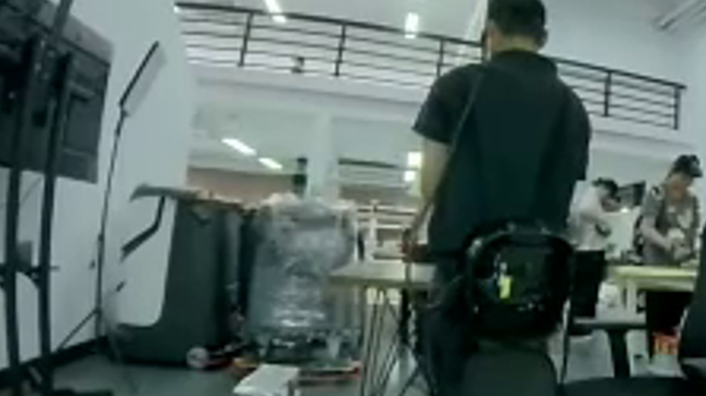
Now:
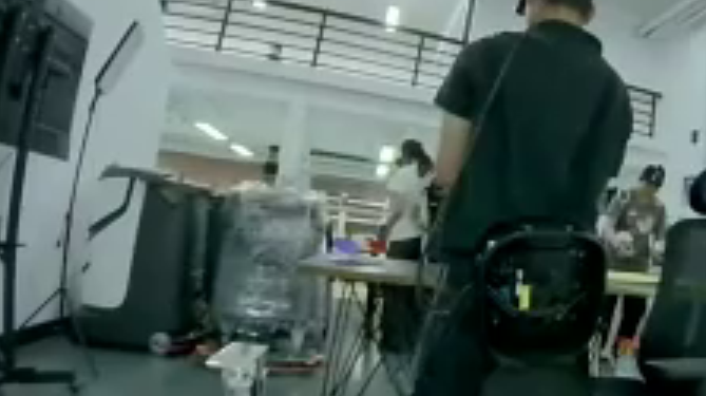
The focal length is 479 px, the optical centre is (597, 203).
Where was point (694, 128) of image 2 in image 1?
out of view
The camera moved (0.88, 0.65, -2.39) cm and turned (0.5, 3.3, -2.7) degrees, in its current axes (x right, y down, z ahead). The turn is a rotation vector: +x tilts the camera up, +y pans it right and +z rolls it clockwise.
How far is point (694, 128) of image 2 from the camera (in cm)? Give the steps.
Same point in image 1: out of view, so can't triangulate
Depth by eye: about 648.6 cm
